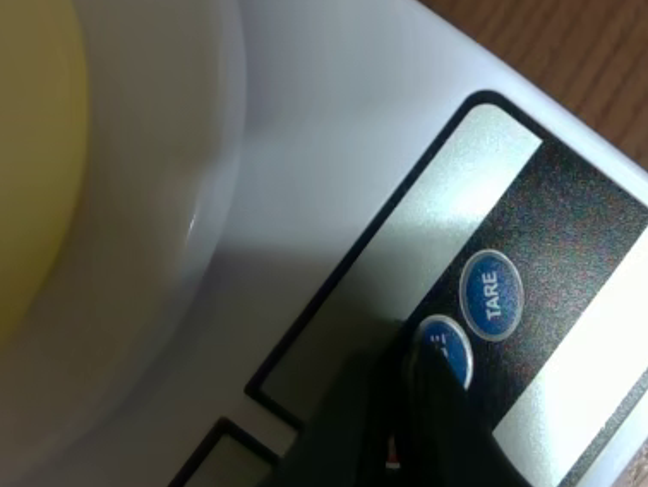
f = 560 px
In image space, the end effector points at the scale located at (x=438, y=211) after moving up.
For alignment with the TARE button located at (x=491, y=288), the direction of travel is right.
